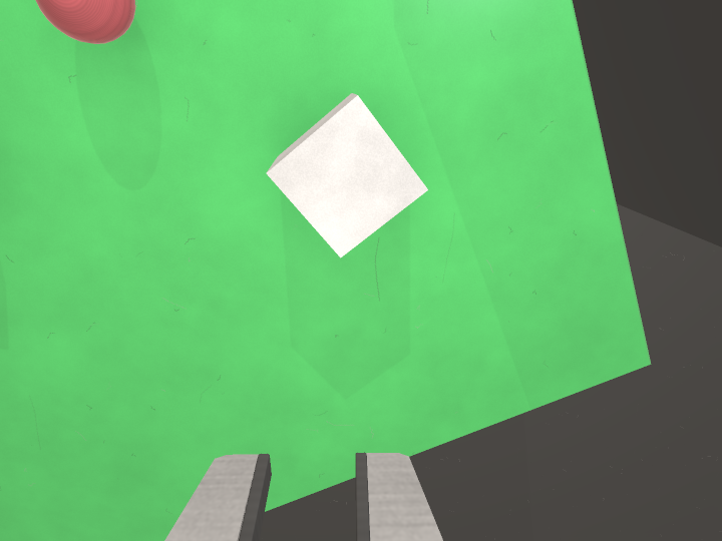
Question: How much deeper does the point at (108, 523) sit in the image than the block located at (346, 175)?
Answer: 147 mm.

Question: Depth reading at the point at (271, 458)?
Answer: 360 mm.

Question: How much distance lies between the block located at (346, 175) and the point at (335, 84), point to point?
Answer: 70 mm.

